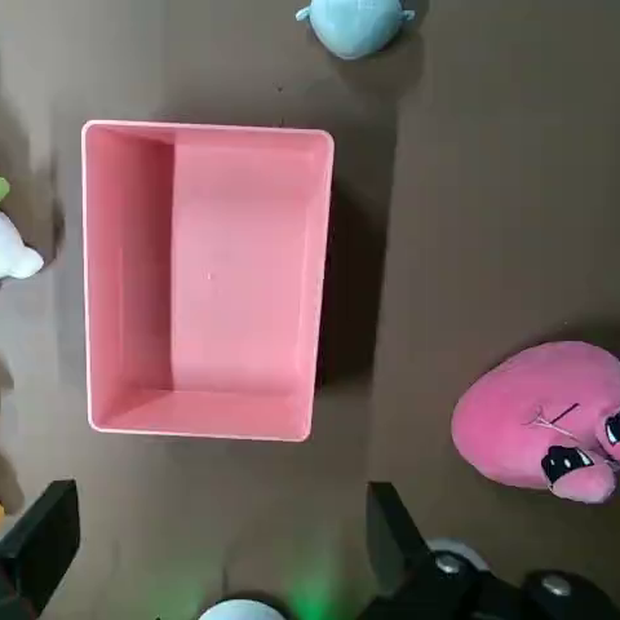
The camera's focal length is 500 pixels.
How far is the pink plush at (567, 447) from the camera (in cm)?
53.6
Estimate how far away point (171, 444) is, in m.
0.65
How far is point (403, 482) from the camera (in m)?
0.66
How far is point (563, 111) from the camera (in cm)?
55.4
